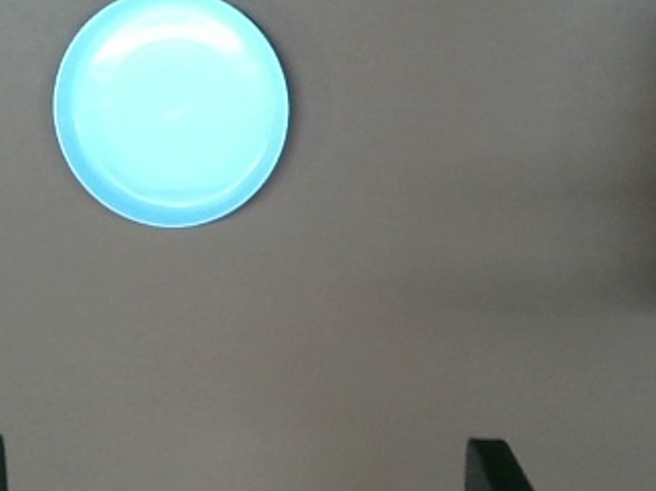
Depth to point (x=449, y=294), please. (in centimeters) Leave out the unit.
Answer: 64.2
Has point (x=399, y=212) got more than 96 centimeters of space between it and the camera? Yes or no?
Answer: No.
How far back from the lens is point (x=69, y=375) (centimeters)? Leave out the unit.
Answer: 66.0
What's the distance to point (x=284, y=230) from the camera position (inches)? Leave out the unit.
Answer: 24.9
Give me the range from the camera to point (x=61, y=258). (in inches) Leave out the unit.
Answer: 25.1
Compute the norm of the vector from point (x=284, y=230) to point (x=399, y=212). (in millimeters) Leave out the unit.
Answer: 93
